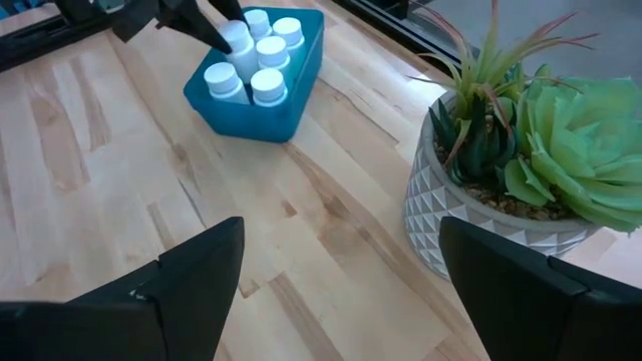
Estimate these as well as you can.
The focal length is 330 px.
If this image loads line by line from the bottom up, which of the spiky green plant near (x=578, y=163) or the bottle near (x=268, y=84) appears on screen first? The spiky green plant
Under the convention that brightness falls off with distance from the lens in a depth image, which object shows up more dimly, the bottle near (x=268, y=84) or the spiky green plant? The bottle
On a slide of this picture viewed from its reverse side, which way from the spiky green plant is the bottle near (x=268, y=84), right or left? Right
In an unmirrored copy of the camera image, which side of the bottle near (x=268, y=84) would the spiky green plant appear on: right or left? Right
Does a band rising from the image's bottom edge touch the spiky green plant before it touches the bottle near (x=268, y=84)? Yes
